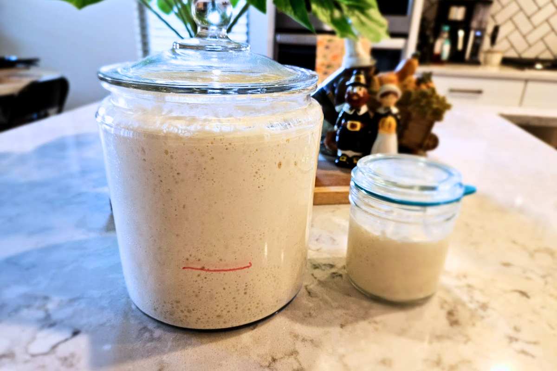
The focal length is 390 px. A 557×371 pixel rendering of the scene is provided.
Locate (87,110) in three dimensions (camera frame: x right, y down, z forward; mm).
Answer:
(-612, -240, 1257)

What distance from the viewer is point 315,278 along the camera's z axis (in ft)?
1.54

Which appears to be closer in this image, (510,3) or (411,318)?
(411,318)

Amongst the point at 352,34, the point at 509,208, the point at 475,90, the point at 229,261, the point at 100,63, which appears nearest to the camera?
the point at 229,261

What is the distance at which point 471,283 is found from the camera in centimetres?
47

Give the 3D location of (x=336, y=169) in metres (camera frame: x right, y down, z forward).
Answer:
(0.11, -0.03, 0.74)

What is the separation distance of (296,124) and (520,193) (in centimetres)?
57

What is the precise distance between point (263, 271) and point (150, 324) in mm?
125

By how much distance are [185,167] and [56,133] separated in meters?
0.85

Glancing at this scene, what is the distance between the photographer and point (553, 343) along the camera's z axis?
38 centimetres

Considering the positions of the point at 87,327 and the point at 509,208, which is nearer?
the point at 87,327

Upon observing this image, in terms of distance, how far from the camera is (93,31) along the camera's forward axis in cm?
254

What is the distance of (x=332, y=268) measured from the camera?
0.49 meters

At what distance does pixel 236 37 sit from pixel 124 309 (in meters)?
2.48

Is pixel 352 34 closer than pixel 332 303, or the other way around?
pixel 332 303

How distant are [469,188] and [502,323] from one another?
15 centimetres

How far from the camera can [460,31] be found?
2.27 meters

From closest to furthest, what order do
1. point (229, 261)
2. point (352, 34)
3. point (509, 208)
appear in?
point (229, 261)
point (352, 34)
point (509, 208)

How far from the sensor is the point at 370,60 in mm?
816

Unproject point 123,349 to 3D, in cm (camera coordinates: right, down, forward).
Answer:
(-14, 15, 35)

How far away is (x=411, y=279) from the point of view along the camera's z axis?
0.42 m

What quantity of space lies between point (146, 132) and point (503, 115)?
4.50 feet

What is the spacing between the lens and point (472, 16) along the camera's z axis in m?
2.23
